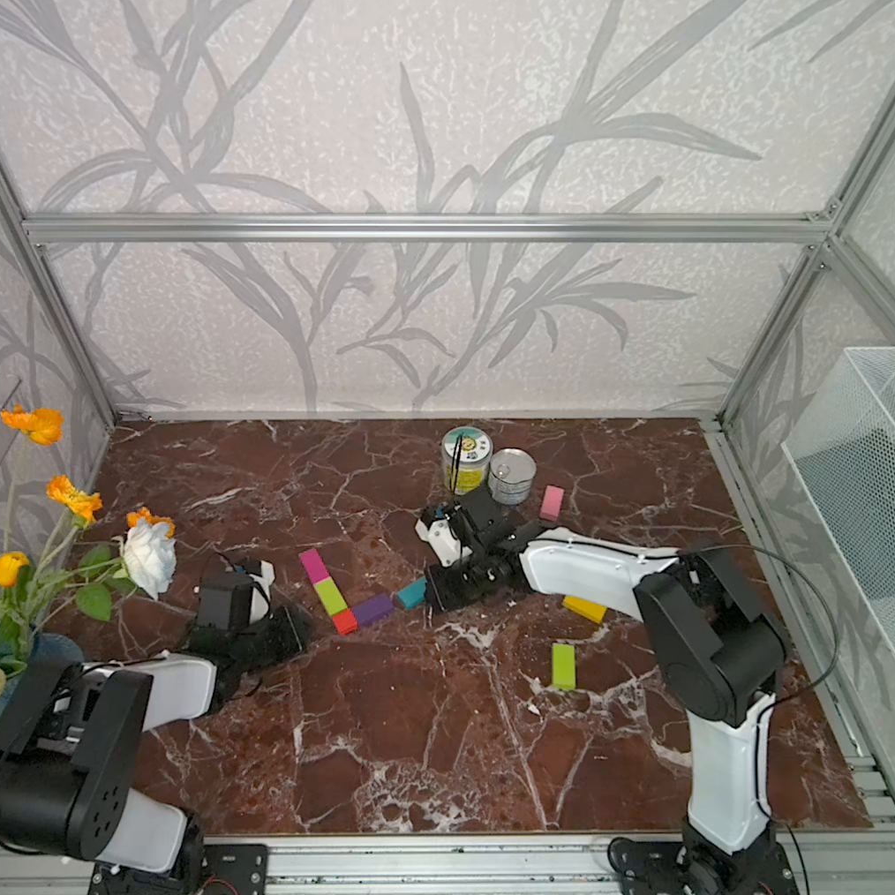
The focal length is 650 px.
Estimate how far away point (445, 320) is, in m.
1.118
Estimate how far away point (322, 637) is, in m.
0.951
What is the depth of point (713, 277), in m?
1.056
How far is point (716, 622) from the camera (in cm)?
56.1
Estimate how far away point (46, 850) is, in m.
0.438
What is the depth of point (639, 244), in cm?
101.5
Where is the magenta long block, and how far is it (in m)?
(315, 567), 1.006 m
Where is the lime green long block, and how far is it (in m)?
(335, 602), 0.973 m
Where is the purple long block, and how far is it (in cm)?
(381, 606), 97.5 cm
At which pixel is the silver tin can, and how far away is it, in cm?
(511, 473), 107.5 cm
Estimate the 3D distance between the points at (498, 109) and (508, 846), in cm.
93.7
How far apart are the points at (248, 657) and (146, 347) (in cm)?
63.1
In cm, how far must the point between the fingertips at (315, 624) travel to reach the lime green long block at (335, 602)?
4.8
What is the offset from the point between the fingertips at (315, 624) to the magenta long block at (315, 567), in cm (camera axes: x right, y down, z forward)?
-0.7, -7.4, 6.3
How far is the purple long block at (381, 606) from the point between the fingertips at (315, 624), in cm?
10.3
